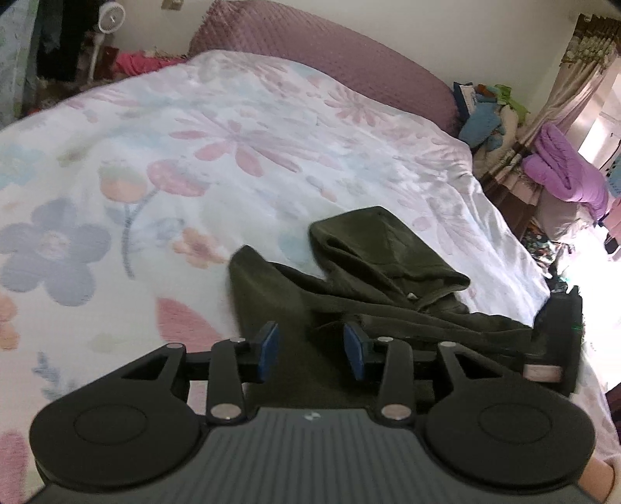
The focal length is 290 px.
Prompt: How far away from the viewer does the surface at (546, 164) sit? Answer in m.
Response: 1.24 m.

Prompt: Which one is closer to the lens, the surface at (510, 278) or the floral bedspread located at (194, 155), in this image? Don't guess: give "N/A" if it isn't shown.
Response: The floral bedspread located at (194, 155).

